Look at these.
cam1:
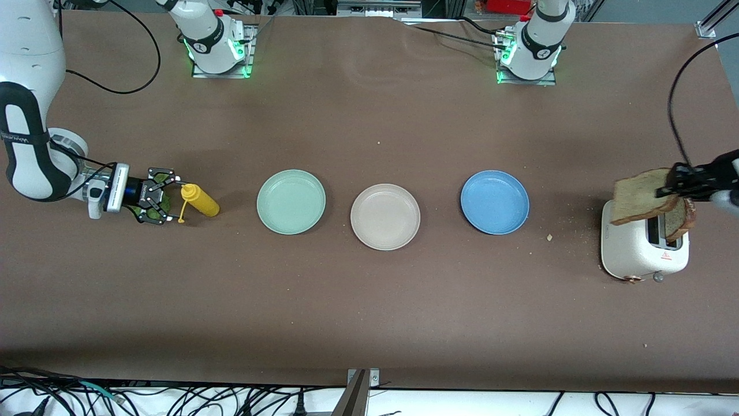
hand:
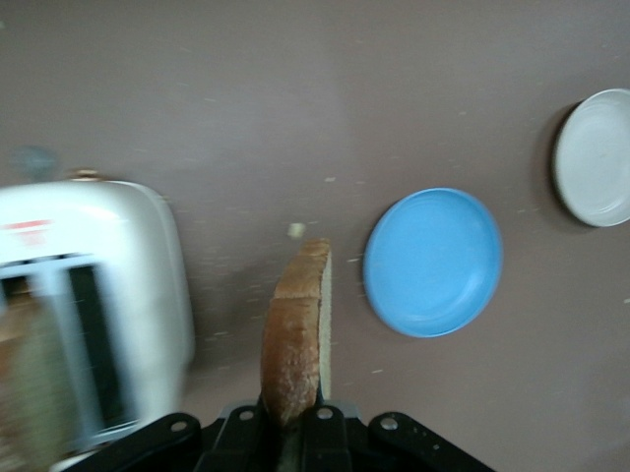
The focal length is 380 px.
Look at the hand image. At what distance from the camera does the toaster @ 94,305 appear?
29 cm.
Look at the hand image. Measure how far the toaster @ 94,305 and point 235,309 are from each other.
19 cm.
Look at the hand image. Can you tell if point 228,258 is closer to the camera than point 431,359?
Yes.
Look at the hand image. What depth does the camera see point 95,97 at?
40 cm.
